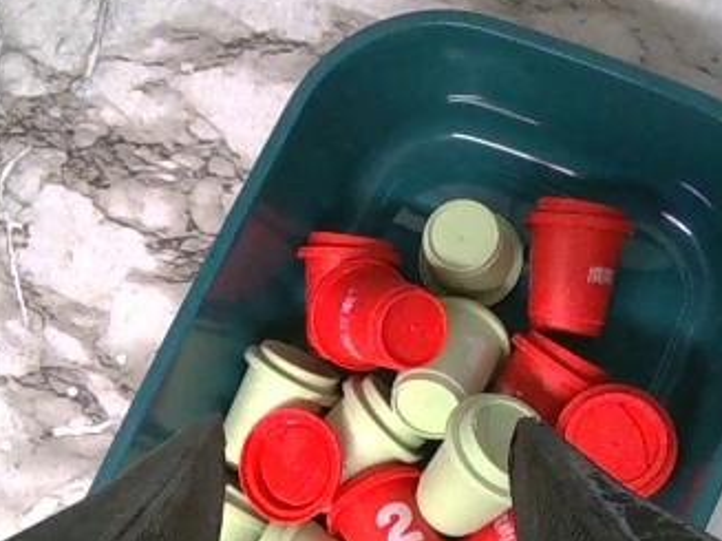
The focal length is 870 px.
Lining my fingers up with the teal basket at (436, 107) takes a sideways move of 1.0 in right.
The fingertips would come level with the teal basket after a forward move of 7.4 in.
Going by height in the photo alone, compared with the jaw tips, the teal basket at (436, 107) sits higher.
